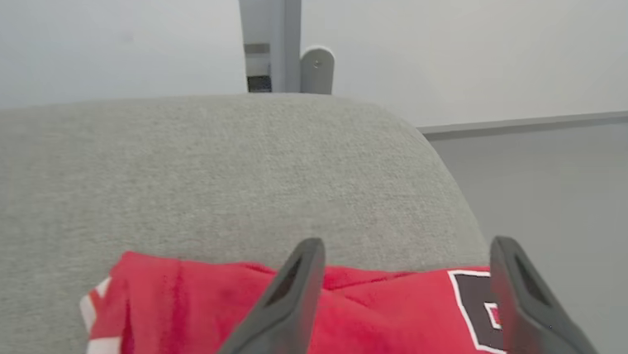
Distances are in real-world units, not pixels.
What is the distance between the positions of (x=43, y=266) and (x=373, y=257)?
0.607 ft

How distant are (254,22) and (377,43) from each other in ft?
0.600

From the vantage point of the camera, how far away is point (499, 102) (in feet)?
2.541

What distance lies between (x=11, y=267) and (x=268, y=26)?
374 mm

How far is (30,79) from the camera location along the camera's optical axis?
445 mm

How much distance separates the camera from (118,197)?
0.288 meters

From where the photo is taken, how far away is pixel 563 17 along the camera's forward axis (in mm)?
650

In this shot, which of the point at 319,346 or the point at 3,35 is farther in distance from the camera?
the point at 3,35

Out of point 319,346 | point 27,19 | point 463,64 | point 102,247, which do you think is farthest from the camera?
point 463,64

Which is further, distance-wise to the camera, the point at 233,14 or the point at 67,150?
the point at 233,14

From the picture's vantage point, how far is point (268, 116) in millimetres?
354

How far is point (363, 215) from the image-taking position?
0.294 metres

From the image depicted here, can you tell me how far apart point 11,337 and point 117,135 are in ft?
0.489

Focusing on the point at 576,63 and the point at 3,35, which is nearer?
the point at 3,35

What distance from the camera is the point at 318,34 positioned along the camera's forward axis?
0.562 meters

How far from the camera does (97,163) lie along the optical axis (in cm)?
30.7

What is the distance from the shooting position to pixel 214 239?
0.271 m

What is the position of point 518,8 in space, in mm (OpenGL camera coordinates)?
(326, 273, -613)

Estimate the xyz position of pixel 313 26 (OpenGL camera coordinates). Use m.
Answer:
(0.000, 0.198, -0.553)

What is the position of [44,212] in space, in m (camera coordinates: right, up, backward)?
(-0.158, -0.021, -0.276)

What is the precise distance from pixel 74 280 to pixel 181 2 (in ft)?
0.942

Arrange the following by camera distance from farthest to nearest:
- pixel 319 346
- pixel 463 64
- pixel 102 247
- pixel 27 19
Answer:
pixel 463 64 → pixel 27 19 → pixel 102 247 → pixel 319 346

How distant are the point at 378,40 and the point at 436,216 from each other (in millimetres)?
377
